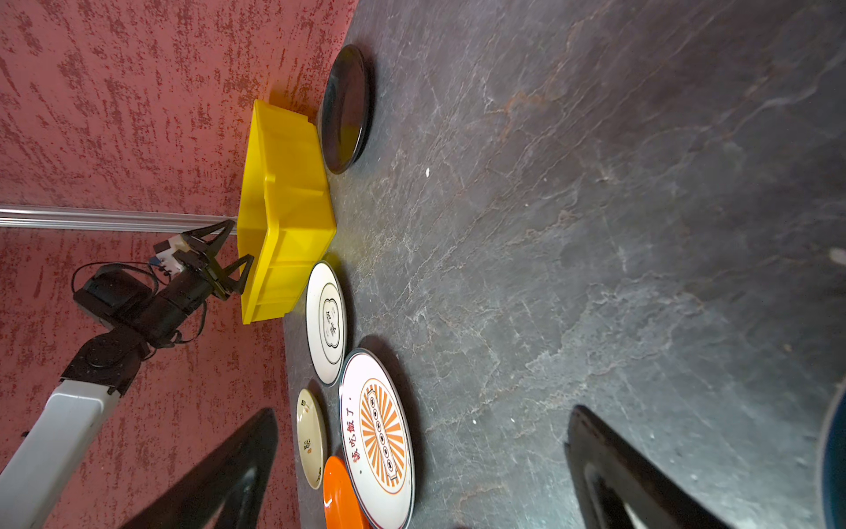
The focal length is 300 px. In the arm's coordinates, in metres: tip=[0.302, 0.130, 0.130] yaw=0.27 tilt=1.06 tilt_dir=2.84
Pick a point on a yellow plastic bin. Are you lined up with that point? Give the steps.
Yellow plastic bin: pixel (286, 217)
Going straight down, the gripper lands at: (595, 360)
Gap right in the picture ≈ -0.365 m
Gap up in the picture ≈ 0.111 m
Picture right, in the arm's axes = (cos(yaw), sin(yaw)) = (cos(0.27), sin(0.27)) = (0.964, 0.267)
Picture up, in the arm's axes = (-sin(yaw), cos(yaw)) = (-0.267, 0.964)
Move = gap right × picture right + gap up × picture up = -0.365 × (0.964, 0.267) + 0.111 × (-0.267, 0.964) = (-0.381, 0.010) m
Goal = tip + move = (0.302, 0.130) + (-0.381, 0.010) = (-0.079, 0.140) m
Distance to move = √((-0.381)² + 0.010²) = 0.381 m
Lined up (within 0.02 m)? 0.381 ≥ 0.02, so no
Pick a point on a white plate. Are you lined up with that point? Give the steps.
White plate: pixel (324, 300)
Going straight down, the gripper lands at: (595, 360)
Gap right in the picture ≈ -0.414 m
Gap up in the picture ≈ -0.005 m (measured parallel to the ground, though from here the point appears above the landing spot)
Picture right, in the arm's axes = (cos(yaw), sin(yaw)) = (cos(0.27), sin(0.27)) = (0.964, 0.267)
Picture up, in the arm's axes = (-sin(yaw), cos(yaw)) = (-0.267, 0.964)
Move = gap right × picture right + gap up × picture up = -0.414 × (0.964, 0.267) + (-0.005) × (-0.267, 0.964) = (-0.398, -0.115) m
Goal = tip + move = (0.302, 0.130) + (-0.398, -0.115) = (-0.096, 0.015) m
Distance to move = √((-0.398)² + (-0.115)²) = 0.414 m
Lined up (within 0.02 m)? 0.414 ≥ 0.02, so no
